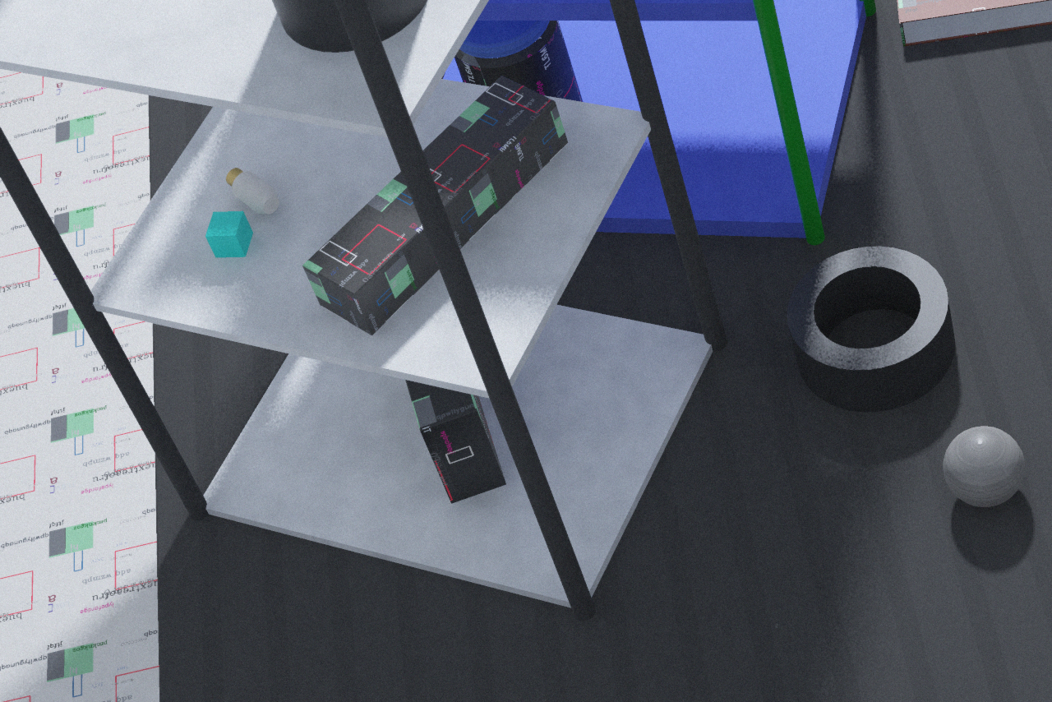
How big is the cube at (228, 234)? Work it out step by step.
Actual size ≈ 3.1 cm
Endpoints: (205, 234), (251, 234)
Apparent size = 251 - 205 = 46 px
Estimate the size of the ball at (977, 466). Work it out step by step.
Actual size ≈ 5.3 cm
Endpoints: (943, 466), (1024, 466)
Apparent size = 1024 - 943 = 81 px
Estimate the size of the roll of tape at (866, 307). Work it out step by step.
Actual size ≈ 12.3 cm
Endpoints: (857, 248), (884, 410)
Apparent size = √((884 - 857)² + (410 - 248)²) = 164 px
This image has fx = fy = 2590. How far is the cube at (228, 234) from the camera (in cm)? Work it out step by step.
Depth = focal length × actual size / apparent size = 2590 × 3.1 / 46 = 174.5 cm
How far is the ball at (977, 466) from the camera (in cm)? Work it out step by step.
Depth = focal length × actual size / apparent size = 2590 × 5.3 / 81 = 169.5 cm
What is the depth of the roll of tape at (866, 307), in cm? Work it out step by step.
Depth = focal length × actual size / apparent size = 2590 × 12.3 / 164 = 194.3 cm
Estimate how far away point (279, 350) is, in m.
1.675
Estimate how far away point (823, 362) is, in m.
1.809
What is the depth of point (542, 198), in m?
1.699
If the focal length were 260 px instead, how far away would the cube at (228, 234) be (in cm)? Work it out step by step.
Depth = focal length × actual size / apparent size = 260 × 3.1 / 46 = 17.5 cm
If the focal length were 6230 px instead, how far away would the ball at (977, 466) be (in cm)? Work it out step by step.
Depth = focal length × actual size / apparent size = 6230 × 5.3 / 81 = 407.6 cm
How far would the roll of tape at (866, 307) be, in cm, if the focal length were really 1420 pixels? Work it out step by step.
Depth = focal length × actual size / apparent size = 1420 × 12.3 / 164 = 106.5 cm
